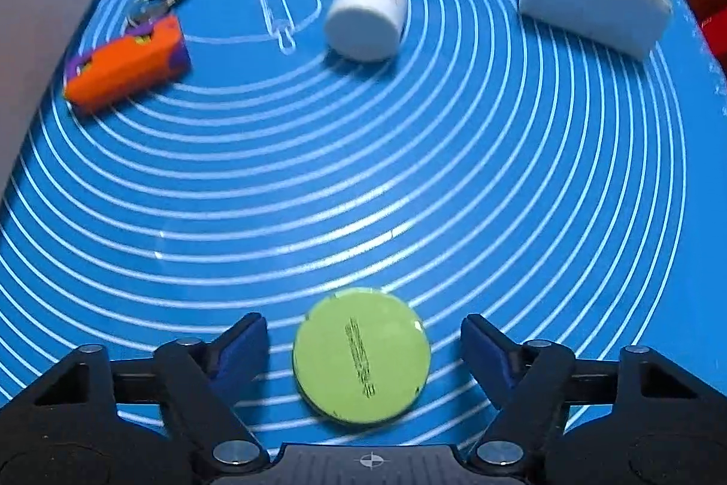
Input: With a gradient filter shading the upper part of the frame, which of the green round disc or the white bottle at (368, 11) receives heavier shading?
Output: The white bottle.
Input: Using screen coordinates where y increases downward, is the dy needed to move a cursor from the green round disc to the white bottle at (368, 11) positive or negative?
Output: Negative.
